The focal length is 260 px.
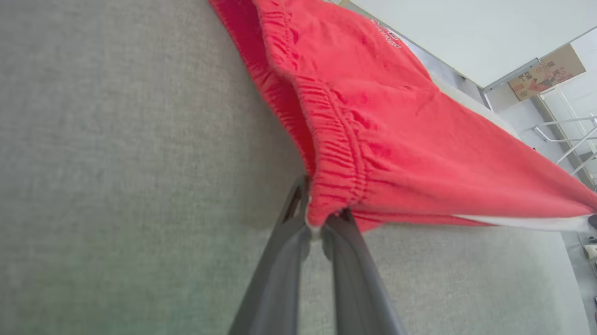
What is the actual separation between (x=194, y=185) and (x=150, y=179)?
0.060 ft

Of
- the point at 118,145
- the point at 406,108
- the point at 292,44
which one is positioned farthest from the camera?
the point at 406,108

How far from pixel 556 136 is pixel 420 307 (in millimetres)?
3187

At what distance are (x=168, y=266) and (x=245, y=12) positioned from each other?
165mm

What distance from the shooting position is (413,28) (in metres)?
1.063

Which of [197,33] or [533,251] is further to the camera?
[533,251]

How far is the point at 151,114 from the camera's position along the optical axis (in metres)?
0.125

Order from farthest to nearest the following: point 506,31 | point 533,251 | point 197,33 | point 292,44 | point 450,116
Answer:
1. point 506,31
2. point 533,251
3. point 450,116
4. point 292,44
5. point 197,33

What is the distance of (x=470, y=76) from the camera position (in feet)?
4.501

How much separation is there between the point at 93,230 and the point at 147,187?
0.025 meters

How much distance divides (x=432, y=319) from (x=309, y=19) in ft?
0.828

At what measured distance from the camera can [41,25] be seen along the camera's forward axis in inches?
4.43

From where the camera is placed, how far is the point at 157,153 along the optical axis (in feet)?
0.396

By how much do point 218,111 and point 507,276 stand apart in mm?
337

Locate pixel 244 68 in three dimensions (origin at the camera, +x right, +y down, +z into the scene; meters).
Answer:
(-0.035, -0.065, 0.167)

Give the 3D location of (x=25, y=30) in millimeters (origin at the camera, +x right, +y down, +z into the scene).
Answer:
(-121, -61, 109)

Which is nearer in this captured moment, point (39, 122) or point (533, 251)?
point (39, 122)

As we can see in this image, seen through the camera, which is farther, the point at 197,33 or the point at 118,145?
the point at 197,33

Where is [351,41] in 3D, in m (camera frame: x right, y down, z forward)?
(0.049, -0.116, 0.233)

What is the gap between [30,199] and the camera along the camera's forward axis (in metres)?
0.092

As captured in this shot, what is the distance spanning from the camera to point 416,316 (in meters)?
0.175

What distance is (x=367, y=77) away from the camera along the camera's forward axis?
22.4 cm

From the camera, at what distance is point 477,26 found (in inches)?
42.02
